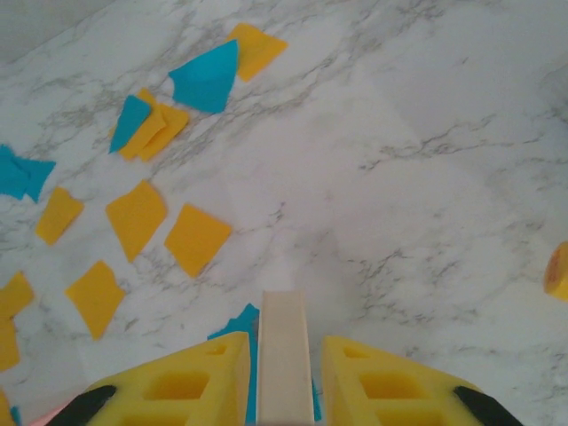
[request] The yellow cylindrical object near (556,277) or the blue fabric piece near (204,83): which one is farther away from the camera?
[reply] the blue fabric piece
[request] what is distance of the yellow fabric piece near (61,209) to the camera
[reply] about 347 mm
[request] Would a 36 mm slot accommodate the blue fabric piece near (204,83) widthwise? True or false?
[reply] false
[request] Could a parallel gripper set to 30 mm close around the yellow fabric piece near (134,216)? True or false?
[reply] false
